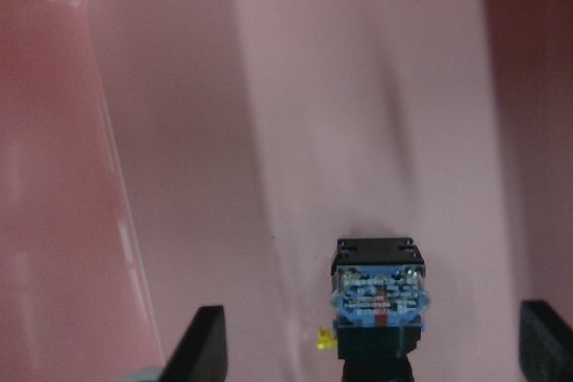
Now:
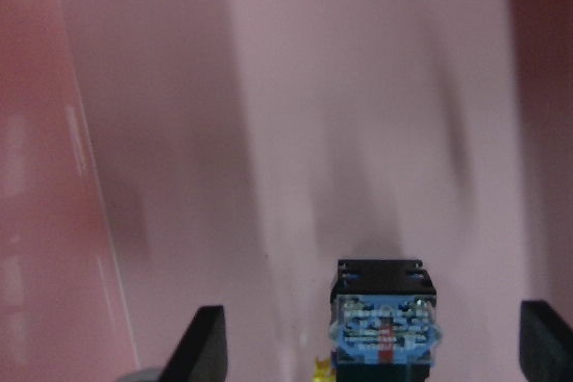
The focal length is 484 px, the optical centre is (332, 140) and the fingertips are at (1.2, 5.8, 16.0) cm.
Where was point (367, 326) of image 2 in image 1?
[363, 293]
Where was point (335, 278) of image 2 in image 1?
[335, 254]
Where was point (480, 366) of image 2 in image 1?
[468, 333]
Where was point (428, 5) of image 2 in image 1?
[413, 11]
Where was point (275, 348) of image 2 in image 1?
[282, 320]
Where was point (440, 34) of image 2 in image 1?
[424, 36]
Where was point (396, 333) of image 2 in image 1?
[389, 299]
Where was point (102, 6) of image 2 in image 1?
[122, 17]
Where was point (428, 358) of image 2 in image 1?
[419, 321]
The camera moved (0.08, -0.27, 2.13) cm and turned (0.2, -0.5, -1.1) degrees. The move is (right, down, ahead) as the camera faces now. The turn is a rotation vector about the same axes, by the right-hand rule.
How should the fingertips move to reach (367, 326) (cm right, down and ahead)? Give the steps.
Same point in image 1: (363, 293)
Lens distortion: small
Corrected for the turn = (363, 293) rotated by (-0.2, 0.5, 1.1) degrees = (364, 296)
Disparity in y = 296 - 326 = -30 px
Pixels from centre = 296 - 140 = 156 px
Depth = (focal length × move down - pixels from centre × move ahead) / disparity = (484 × (-0.27) - 156 × 2.13) / (-30) = (-130.68 - 332.28) / (-30) = -462.96 / (-30) = 15.4 cm
Right of the camera = (x - centre x) × depth / focal length = (367 - 332) × 15.4 / 484 = 1.1 cm
Down from the camera = (y - centre y) × depth / focal length = (326 - 140) × 15.4 / 484 = 5.9 cm
Offset = (right, down, depth) - fingertips = (1.1, 5.9, 15.4) - (1.2, 5.8, 16.0) = (-0.1, 0.1, -0.6) cm
Would closing now pinch that exact spot? yes
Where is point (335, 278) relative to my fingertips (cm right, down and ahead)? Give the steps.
Same point in image 1: (335, 254)
Lens distortion: small
Corrected for the turn = (335, 254) rotated by (-0.2, 0.5, 1.1) degrees = (337, 256)
Disparity in y = 256 - 278 = -22 px
Pixels from centre = 256 - 140 = 116 px
Depth = (focal length × move down - pixels from centre × move ahead) / disparity = (484 × (-0.27) - 116 × 2.13) / (-22) = (-130.68 - 247.08) / (-22) = -377.76 / (-22) = 17.2 cm
Right of the camera = (x - centre x) × depth / focal length = (335 - 332) × 17.2 / 484 = 0.1 cm
Down from the camera = (y - centre y) × depth / focal length = (278 - 140) × 17.2 / 484 = 4.9 cm
Offset = (right, down, depth) - fingertips = (0.1, 4.9, 17.2) - (1.2, 5.8, 16.0) = (-1.1, -0.9, 1.2) cm
Would closing now pinch that exact spot? maybe
